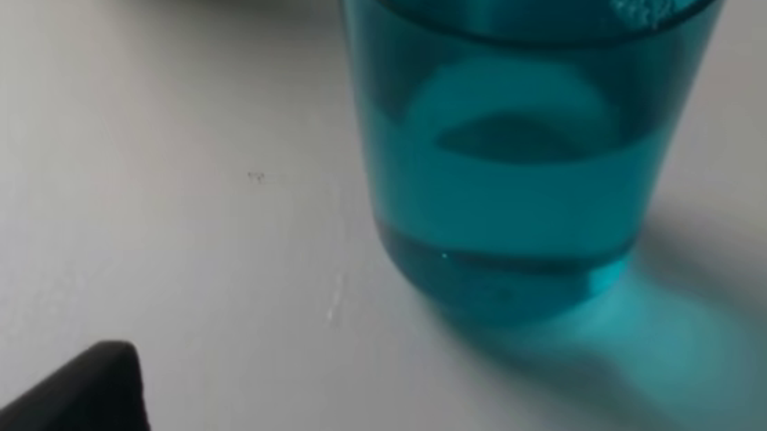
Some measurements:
<question>Straight-line distance, gripper fingertips to the teal tumbler at pixel 502,147?</question>
<answer>~0.041 meters.</answer>
